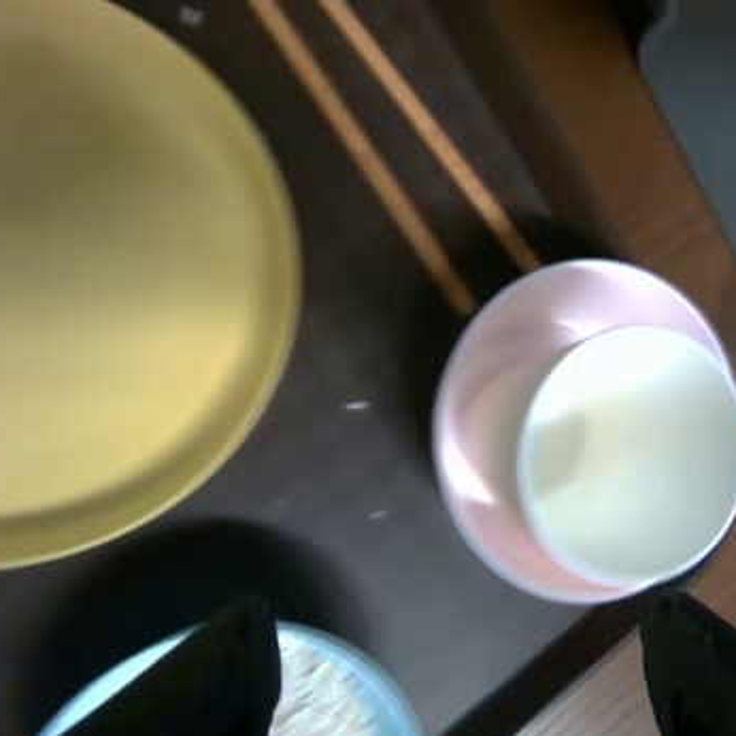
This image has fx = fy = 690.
From the camera's viewpoint, is the pink bowl located at x=579, y=298 to the left of the gripper? no
To get the pink bowl located at x=579, y=298 to the light-blue bowl located at x=390, y=709, which way does it have to go in the frame: down or up? down
To avoid the light-blue bowl located at x=390, y=709, does the gripper go right or left? right
